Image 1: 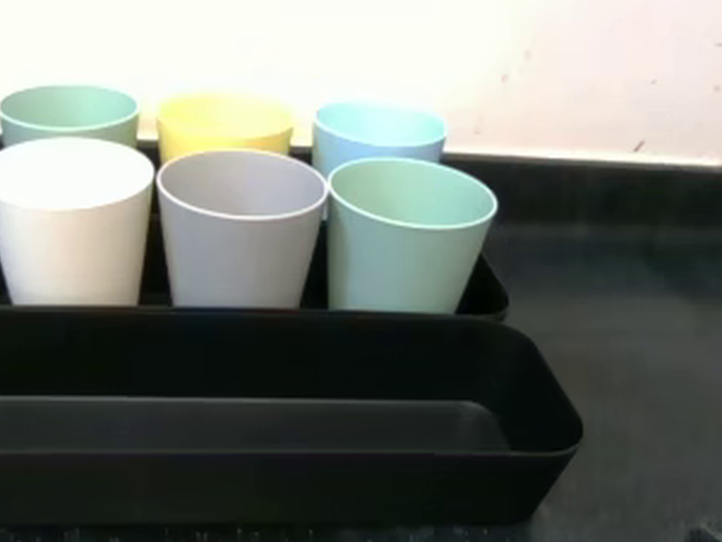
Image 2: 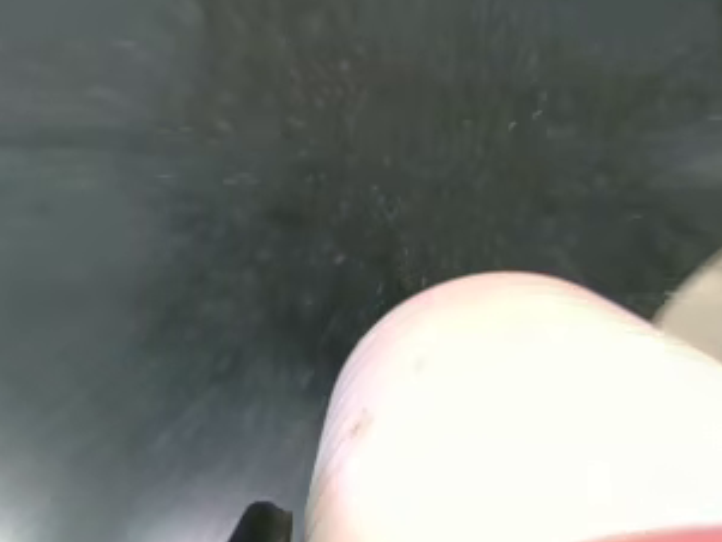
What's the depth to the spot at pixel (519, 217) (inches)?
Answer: Roughly 8.3 inches.
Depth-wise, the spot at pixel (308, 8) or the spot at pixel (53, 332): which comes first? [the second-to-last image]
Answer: The closer one is the spot at pixel (53, 332).
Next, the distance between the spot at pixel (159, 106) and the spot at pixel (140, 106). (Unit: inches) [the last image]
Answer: Just about 0.2 inches.
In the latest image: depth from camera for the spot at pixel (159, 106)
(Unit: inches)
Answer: The spot at pixel (159, 106) sits about 7.3 inches away.
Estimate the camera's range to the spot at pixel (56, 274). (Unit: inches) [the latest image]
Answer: I'd estimate 6.9 inches.
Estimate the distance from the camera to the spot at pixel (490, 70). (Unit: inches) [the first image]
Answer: 20.2 inches or so.
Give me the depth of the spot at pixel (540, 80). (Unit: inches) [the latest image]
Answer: The depth is 8.4 inches.
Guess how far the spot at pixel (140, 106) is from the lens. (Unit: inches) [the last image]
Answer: Roughly 7.2 inches from the viewpoint.
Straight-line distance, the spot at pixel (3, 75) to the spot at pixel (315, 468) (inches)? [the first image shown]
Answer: Somewhere around 13.1 inches.
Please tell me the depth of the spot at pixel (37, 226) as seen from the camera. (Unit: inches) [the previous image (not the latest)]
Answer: 12.1 inches or so.
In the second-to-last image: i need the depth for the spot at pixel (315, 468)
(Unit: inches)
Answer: The depth is 10.8 inches.
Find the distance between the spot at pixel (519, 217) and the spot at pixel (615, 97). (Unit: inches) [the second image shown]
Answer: They're about 1.7 inches apart.
